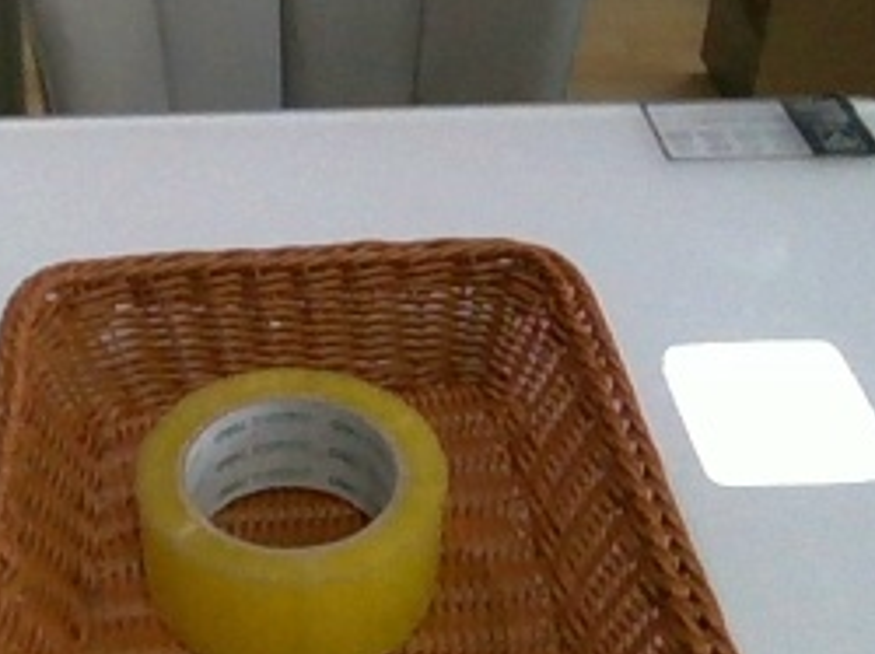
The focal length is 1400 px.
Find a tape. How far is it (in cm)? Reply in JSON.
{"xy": [274, 613], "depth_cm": 46.6}
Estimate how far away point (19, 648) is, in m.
0.462
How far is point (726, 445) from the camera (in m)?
0.612
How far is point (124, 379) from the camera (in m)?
0.614
